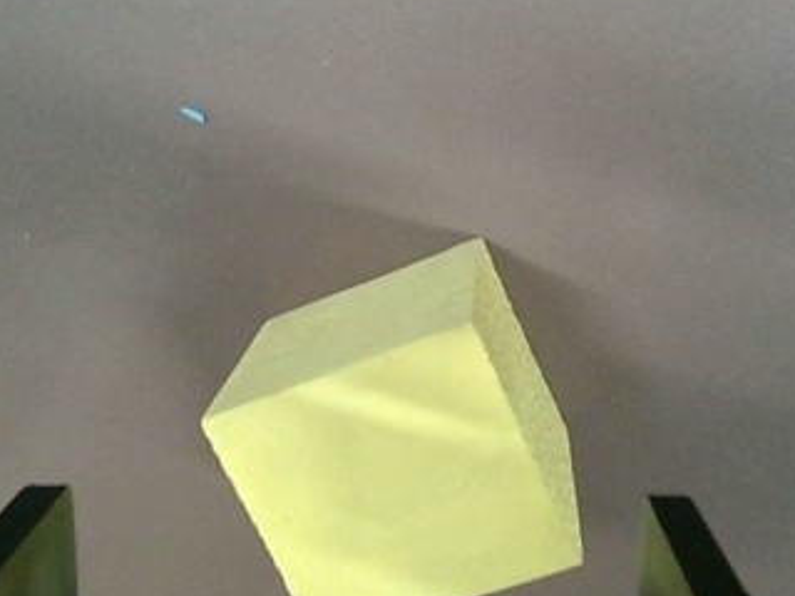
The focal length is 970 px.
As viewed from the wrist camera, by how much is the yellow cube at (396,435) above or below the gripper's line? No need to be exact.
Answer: 5 millimetres up
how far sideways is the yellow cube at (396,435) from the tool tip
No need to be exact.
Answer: 5 millimetres to the right
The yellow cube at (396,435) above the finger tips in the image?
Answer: yes
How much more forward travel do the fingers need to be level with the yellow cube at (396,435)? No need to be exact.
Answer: 38 millimetres
